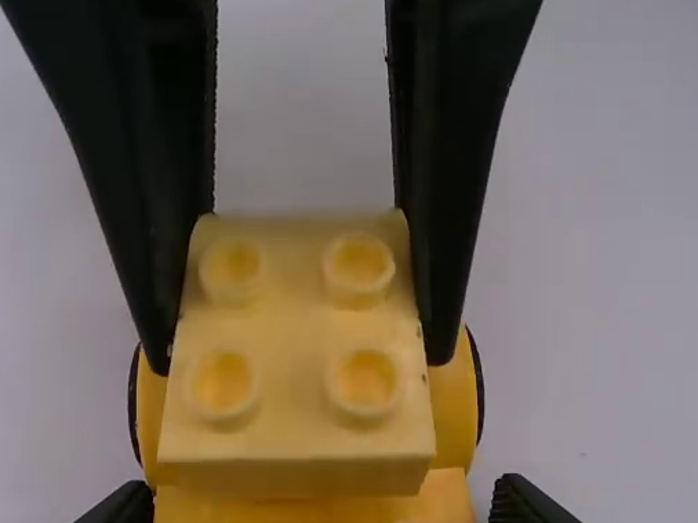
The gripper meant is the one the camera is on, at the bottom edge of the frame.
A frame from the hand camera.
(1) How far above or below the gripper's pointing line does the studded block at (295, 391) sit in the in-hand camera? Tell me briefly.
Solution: 3.3 centimetres up in the tool frame.
